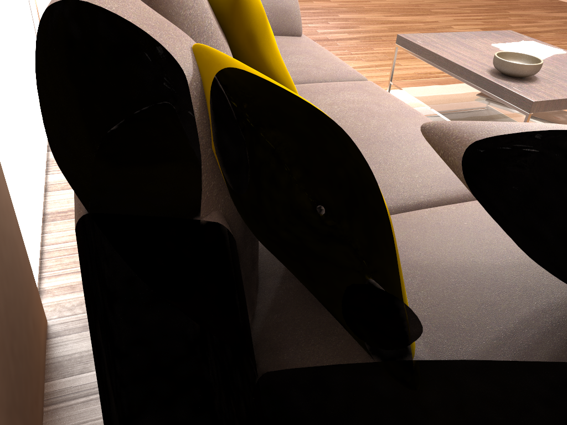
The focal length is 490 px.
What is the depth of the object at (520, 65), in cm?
236.0
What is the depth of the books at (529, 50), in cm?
280.8
